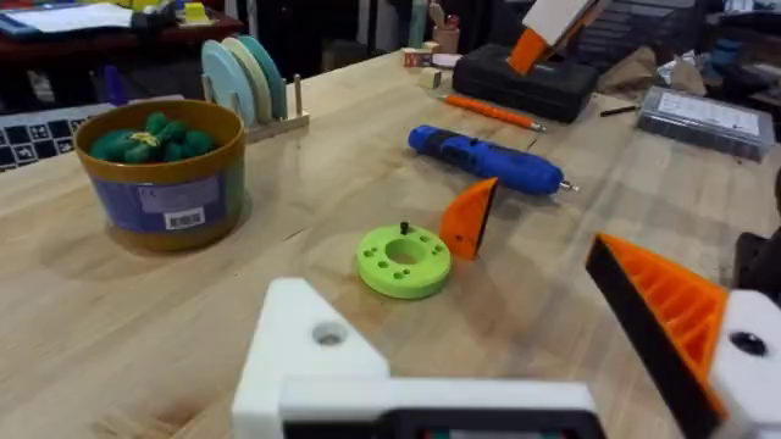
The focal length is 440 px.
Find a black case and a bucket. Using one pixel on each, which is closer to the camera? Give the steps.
Black case: pixel (549, 93), depth ~ 73.9 cm
Bucket: pixel (172, 201), depth ~ 37.2 cm
Depths: 37.2 < 73.9
Closer to the camera: bucket
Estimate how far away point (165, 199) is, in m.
0.37
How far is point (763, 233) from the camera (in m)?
0.54
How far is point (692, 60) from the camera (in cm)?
105.3
